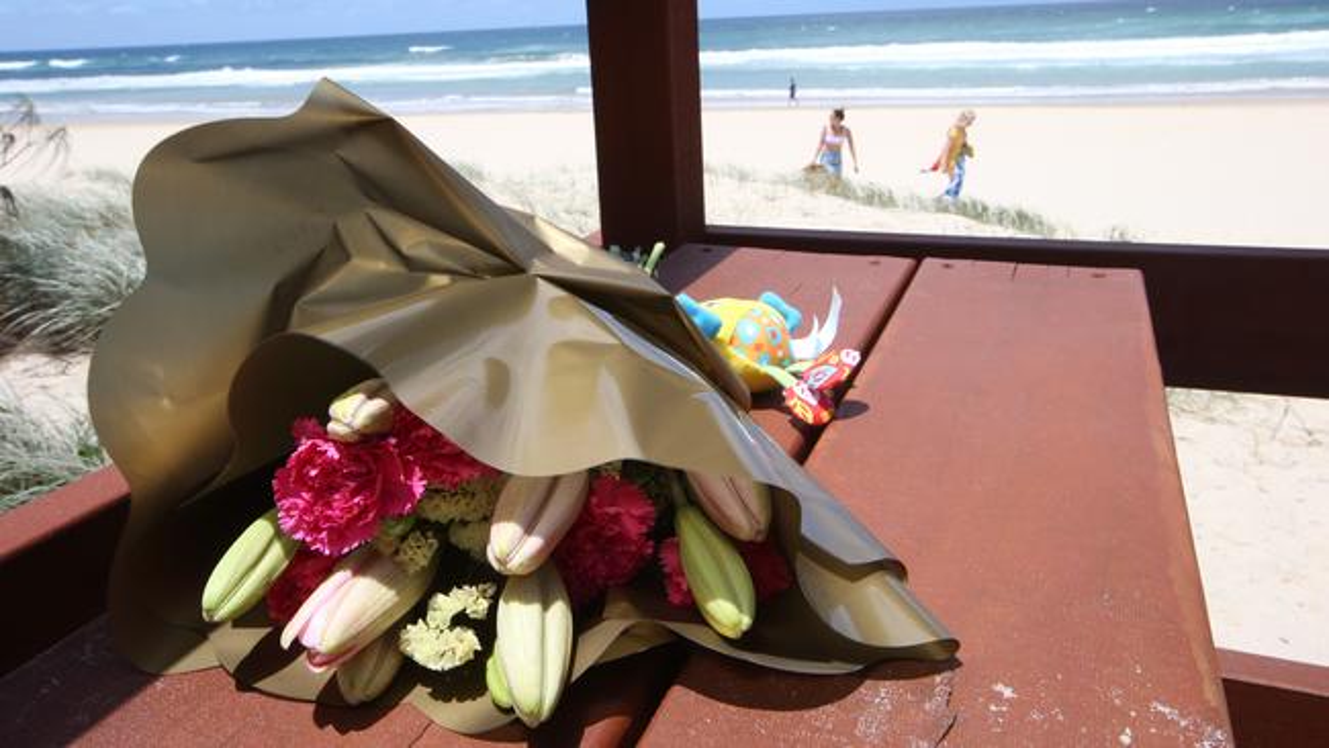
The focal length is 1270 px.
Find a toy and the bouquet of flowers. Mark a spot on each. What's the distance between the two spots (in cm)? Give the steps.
Toy: pixel (777, 348), depth ≈ 84.7 cm
Bouquet of flowers: pixel (440, 444), depth ≈ 54.6 cm
Offset in the image plane ≈ 17.9 cm
Depth offset = 84.7 − 54.6 = 30.1 cm
Straight-line distance = √(offset in the image plane² + depth offset²) = √(17.9² + 30.1²) = 35.0 cm
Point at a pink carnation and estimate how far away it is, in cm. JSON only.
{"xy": [342, 489], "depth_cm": 53.4}
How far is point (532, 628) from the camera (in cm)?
53.3
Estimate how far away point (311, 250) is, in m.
0.60
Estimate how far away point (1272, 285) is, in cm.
110.4
